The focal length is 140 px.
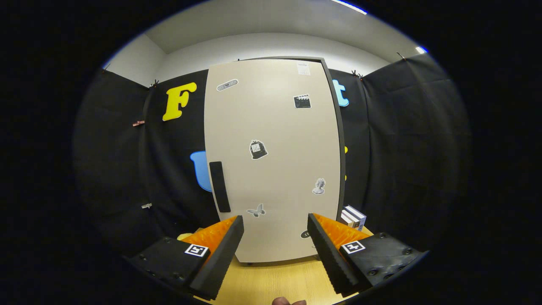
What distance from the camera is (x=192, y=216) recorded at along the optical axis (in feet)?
2.428

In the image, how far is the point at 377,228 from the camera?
0.761 metres

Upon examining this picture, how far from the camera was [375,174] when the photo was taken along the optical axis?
2.871 ft

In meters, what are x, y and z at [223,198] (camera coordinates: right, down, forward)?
(-0.126, 0.115, 0.313)

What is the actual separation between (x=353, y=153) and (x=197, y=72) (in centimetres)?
140.1

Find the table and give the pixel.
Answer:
(271,281)

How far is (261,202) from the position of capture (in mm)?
324

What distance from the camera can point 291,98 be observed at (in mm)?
304

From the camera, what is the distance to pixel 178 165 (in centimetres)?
73.5

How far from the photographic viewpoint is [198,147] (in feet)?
2.461

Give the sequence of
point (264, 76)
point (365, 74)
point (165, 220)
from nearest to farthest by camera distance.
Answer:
point (264, 76) → point (165, 220) → point (365, 74)

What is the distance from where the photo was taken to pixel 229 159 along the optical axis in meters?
0.313

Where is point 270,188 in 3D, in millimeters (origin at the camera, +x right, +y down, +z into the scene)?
(-8, 83, 321)

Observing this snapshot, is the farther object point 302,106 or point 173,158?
point 173,158

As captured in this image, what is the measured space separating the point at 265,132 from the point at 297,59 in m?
0.281

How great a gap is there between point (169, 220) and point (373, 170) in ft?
5.328

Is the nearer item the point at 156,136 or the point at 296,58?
the point at 296,58

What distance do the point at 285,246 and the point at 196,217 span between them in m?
0.699

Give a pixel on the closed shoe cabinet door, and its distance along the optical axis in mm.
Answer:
[271, 161], 317 mm
